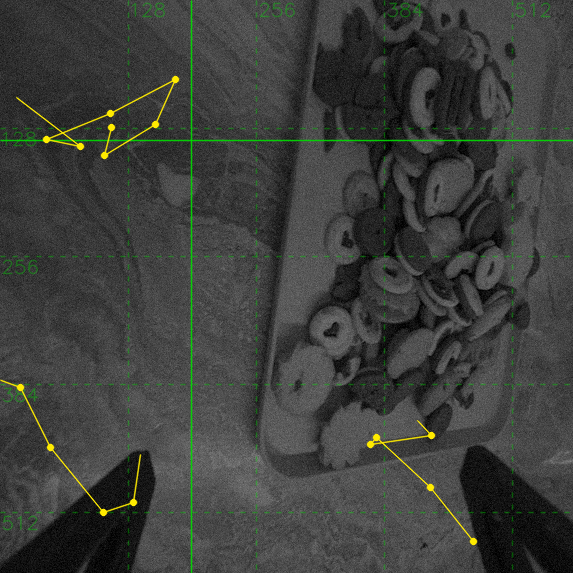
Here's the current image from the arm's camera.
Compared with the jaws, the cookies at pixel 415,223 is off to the right.
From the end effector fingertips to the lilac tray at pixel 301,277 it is 12.3 cm.
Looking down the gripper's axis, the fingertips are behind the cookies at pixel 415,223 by 15.9 cm.
